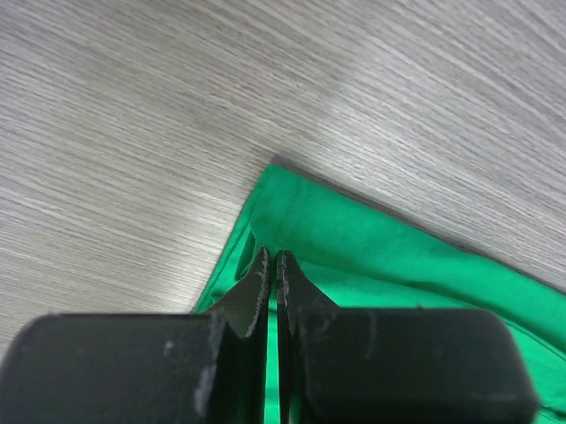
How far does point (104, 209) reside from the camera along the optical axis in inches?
7.10

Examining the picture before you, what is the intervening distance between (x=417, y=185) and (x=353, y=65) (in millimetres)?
75

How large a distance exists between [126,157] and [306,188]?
0.090 meters

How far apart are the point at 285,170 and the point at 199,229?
0.058 metres

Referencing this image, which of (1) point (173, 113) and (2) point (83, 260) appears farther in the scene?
(2) point (83, 260)

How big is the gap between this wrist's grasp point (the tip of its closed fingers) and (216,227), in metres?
0.056

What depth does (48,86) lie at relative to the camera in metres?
0.149

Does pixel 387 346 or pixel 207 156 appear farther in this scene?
pixel 207 156

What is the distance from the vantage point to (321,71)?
15.7cm

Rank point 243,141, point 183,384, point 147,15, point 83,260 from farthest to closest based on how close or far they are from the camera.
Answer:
point 83,260
point 243,141
point 147,15
point 183,384

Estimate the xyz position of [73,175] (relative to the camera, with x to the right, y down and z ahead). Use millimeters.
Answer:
(-104, -19, 170)

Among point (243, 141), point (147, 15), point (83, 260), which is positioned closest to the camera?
point (147, 15)

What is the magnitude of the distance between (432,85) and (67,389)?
0.588 feet

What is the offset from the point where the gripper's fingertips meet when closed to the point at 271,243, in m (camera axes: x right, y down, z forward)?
(-0.003, -0.002, 0.045)

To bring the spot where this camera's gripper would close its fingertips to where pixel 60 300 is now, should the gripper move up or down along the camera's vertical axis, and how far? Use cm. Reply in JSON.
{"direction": "down", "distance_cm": 3.4}

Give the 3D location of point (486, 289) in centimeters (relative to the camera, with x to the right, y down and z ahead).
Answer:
(13.3, 4.9, 22.5)

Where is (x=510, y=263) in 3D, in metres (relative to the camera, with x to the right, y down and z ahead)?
(0.149, 0.033, 0.226)

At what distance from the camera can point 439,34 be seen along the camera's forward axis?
0.154 meters

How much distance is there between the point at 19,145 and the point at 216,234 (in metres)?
0.102

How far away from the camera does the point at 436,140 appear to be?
0.179 m

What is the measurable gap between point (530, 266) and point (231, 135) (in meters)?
0.211

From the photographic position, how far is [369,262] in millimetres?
205

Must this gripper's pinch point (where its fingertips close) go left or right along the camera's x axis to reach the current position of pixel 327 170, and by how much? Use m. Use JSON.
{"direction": "right", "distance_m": 0.026}

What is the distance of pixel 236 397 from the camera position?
49mm

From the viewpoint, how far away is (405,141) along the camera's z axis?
17.7 cm

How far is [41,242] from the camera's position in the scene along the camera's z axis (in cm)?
18.6

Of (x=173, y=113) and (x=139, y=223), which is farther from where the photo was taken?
(x=139, y=223)
